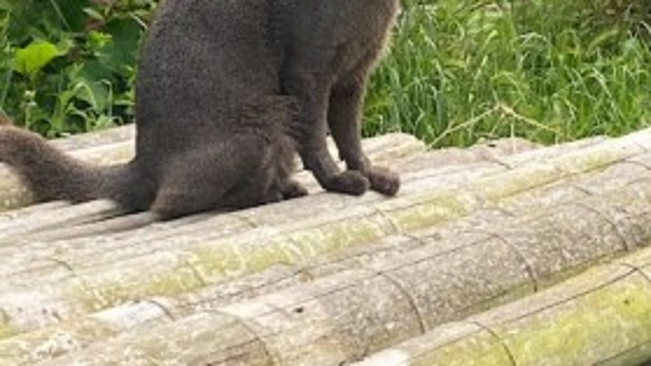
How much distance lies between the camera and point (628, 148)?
15.2 feet

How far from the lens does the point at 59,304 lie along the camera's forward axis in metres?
3.14

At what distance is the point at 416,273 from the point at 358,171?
1043mm

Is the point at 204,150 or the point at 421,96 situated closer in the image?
the point at 204,150

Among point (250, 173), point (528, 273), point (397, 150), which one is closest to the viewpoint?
point (528, 273)

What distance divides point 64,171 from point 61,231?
36 cm

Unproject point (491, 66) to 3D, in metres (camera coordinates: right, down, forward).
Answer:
(0.55, -0.39, 6.41)

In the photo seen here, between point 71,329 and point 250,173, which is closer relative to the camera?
point 71,329

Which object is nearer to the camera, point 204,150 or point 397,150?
point 204,150

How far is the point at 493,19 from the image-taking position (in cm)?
681

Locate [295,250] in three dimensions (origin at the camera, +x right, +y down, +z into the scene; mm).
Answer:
(-57, 127, 3611)

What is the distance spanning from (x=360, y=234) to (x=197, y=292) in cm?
62

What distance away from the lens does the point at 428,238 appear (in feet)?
11.8

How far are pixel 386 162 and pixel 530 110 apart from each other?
1.54 meters

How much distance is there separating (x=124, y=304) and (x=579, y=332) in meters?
0.75

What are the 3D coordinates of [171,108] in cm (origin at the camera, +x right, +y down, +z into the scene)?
(-33, -16, 414)

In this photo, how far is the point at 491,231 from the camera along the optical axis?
3.60 meters

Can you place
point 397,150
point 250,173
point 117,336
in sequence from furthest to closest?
point 397,150
point 250,173
point 117,336

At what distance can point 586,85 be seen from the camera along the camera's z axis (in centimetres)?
650

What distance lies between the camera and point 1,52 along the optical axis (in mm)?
6027

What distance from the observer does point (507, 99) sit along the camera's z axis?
6316 millimetres

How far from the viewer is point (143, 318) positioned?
305cm

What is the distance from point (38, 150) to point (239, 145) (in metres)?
0.47
